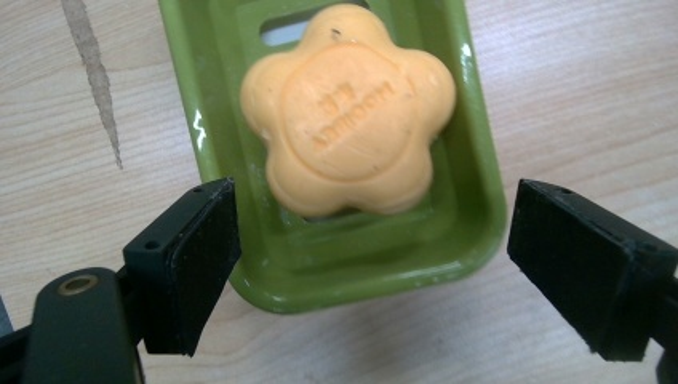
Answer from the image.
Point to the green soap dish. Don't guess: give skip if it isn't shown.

(x=480, y=199)

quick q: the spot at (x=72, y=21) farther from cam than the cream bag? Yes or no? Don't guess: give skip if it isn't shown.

skip

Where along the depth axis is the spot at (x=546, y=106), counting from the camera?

Roughly 14 cm

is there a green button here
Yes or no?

No

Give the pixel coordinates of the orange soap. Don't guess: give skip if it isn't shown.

(x=347, y=112)

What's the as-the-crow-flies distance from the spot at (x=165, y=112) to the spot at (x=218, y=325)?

Roughly 9 cm

